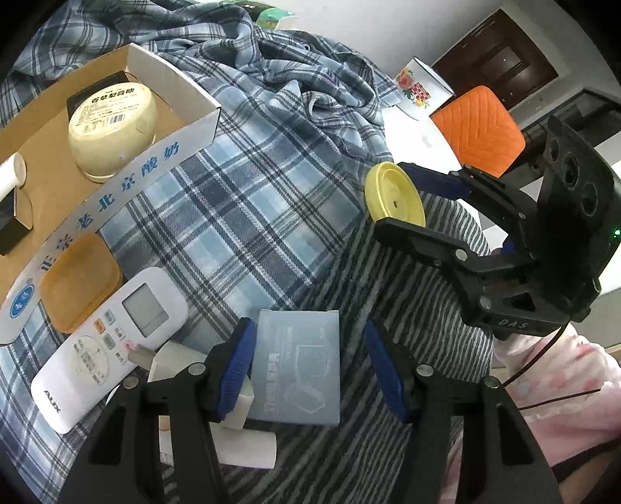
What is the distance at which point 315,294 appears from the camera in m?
0.160

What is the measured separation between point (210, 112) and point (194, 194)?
0.209 feet

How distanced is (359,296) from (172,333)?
4.46 inches

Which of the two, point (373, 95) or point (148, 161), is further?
point (373, 95)

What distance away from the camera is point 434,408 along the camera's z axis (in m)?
0.053

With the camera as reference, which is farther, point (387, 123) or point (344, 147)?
point (387, 123)

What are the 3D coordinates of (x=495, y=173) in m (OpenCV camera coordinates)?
(0.864, -0.411, 0.810)

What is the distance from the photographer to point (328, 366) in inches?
4.54

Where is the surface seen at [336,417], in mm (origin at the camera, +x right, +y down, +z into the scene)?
(13, 76, 98)

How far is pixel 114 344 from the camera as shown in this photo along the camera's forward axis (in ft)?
0.299

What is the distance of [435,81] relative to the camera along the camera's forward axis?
273 mm

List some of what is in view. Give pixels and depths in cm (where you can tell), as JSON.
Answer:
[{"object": "grey flat box", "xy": [297, 365], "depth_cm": 11.6}, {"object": "floral enamel mug", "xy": [421, 87], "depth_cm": 29.6}, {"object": "dark wooden door", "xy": [501, 58]}, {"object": "orange quilted chair", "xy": [479, 126], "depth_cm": 69.7}]

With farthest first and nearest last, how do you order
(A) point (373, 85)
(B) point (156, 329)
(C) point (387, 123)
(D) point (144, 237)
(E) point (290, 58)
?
(C) point (387, 123), (A) point (373, 85), (E) point (290, 58), (D) point (144, 237), (B) point (156, 329)

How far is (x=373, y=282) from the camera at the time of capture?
14.8 centimetres

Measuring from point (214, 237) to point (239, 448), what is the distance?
0.130 m

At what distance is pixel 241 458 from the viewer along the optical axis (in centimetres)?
8.4

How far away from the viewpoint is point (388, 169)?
0.143 m

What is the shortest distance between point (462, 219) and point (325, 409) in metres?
0.228
